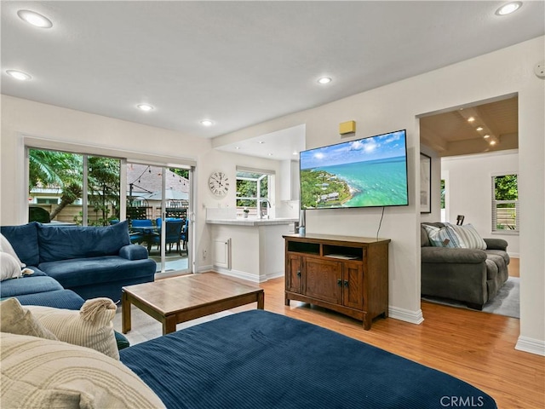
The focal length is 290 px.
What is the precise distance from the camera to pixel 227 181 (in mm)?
5648

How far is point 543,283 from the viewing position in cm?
220

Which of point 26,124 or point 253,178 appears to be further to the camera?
point 253,178

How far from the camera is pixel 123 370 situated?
24.0 inches

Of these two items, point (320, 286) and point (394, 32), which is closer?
point (394, 32)

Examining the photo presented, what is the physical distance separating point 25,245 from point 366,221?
3.69 m

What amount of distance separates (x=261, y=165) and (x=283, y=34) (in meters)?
4.22

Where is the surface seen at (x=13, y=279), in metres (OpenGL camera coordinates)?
(-2.20, -0.63, -2.50)

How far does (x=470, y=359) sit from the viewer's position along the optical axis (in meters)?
2.12

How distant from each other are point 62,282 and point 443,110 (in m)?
3.99

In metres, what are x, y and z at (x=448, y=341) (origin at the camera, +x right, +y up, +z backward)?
(1.44, -1.12, -2.42)

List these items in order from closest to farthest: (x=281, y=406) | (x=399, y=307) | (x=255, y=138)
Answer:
(x=281, y=406) → (x=399, y=307) → (x=255, y=138)

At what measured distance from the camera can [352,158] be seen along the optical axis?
319cm

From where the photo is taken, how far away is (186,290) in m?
2.52

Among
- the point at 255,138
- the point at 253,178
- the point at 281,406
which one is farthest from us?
the point at 253,178

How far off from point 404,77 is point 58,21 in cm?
290

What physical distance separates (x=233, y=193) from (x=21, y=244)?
331cm

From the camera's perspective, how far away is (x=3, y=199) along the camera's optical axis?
3.32m

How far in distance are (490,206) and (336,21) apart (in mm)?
6806

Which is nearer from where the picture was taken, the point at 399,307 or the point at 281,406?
the point at 281,406

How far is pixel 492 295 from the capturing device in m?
3.43

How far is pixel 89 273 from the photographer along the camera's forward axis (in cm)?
305

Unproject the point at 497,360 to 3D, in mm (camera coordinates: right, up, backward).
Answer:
(1609, -1110, -2105)
